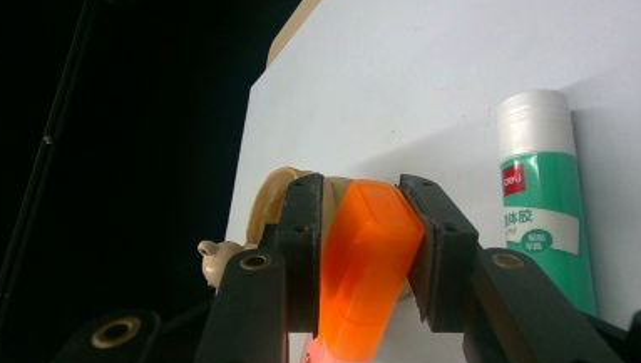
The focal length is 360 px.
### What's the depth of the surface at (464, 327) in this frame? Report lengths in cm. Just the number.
7.4

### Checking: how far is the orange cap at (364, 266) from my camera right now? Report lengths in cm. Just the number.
8.2

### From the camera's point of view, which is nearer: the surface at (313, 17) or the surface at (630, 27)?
surface at (630, 27)

